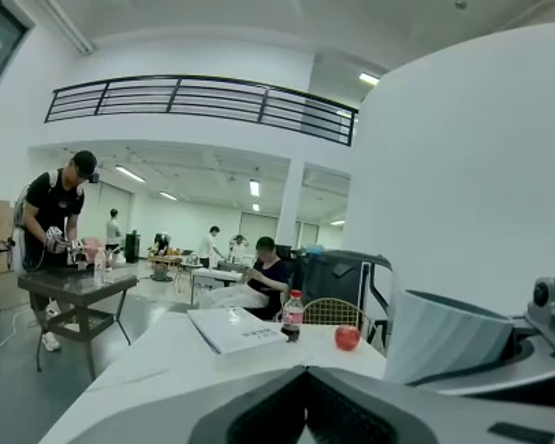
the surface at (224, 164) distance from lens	13 feet
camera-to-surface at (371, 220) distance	7 feet
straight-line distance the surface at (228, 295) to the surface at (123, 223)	18 feet
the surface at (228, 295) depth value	6 feet
